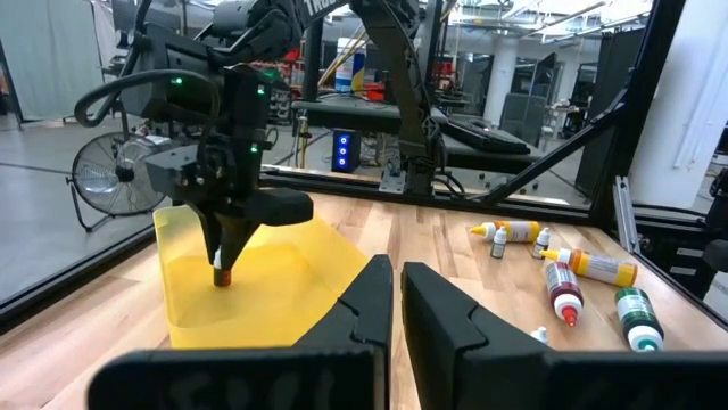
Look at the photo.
**The white cap located at column 643, row 335 would fall on which page of a book spread, left or right, if the image is printed mirrored?**
left

**Suppose the picture were reflected as in a mirror. Where would the white cap located at column 643, row 335 sit relative to the gripper, left or right?**
left

